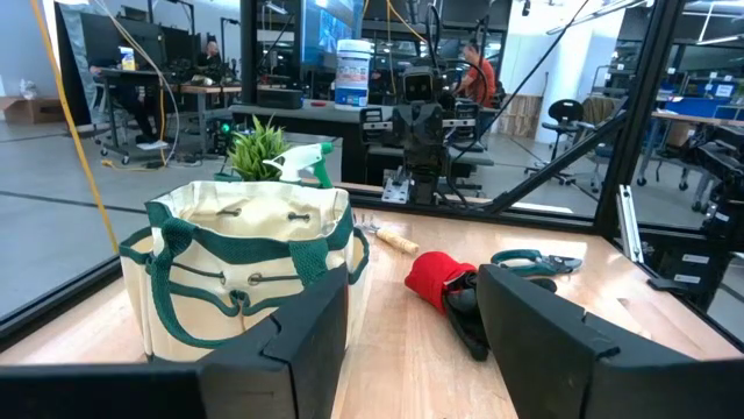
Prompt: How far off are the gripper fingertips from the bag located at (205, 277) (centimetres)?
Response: 16.8

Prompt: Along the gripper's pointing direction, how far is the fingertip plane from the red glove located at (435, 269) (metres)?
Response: 0.294

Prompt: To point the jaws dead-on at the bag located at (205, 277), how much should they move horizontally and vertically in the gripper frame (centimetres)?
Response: 11.5 to the left / 6.1 down

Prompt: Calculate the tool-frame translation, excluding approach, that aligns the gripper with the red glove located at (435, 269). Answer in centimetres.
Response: 5.9 to the right / 15.5 down

